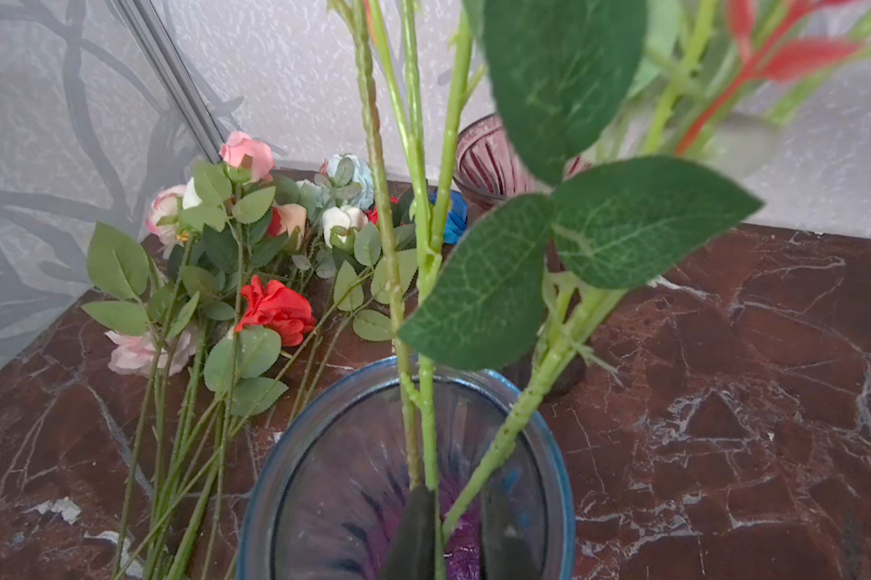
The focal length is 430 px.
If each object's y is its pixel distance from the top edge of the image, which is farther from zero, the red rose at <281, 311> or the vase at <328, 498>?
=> The vase
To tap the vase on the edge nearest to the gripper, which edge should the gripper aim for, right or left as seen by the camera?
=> Right
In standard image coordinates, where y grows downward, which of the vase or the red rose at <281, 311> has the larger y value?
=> The vase
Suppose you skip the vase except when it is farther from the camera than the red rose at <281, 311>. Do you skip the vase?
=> Yes
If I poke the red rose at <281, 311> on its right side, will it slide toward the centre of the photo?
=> No
